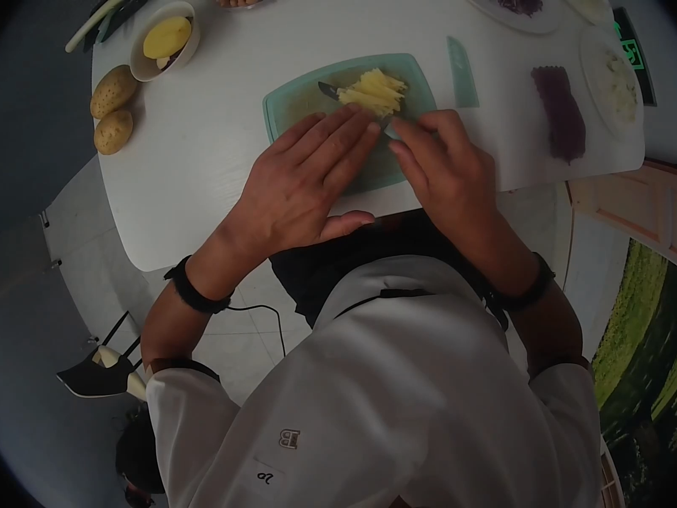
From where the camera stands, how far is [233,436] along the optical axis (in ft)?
0.62

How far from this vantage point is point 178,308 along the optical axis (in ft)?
0.78

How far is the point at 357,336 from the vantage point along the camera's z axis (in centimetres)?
27.2

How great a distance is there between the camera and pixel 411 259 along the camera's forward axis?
388mm

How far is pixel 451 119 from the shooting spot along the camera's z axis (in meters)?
0.18

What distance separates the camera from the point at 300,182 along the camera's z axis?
206 mm

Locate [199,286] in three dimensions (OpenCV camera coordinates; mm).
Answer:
(-140, 34, 236)

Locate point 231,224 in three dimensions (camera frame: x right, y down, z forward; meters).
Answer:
(-0.101, -0.027, 0.230)

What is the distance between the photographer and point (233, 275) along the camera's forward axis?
245mm

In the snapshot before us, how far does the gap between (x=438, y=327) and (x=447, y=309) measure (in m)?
0.03

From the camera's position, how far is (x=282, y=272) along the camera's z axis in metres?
0.55

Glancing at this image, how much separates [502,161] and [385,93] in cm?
16.0

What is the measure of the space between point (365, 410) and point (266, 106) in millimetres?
321

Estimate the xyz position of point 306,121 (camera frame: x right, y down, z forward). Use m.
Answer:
(-0.028, -0.117, 0.208)

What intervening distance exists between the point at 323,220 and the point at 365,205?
2.90 inches

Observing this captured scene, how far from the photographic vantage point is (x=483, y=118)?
0.769ft

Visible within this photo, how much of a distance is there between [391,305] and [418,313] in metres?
0.03
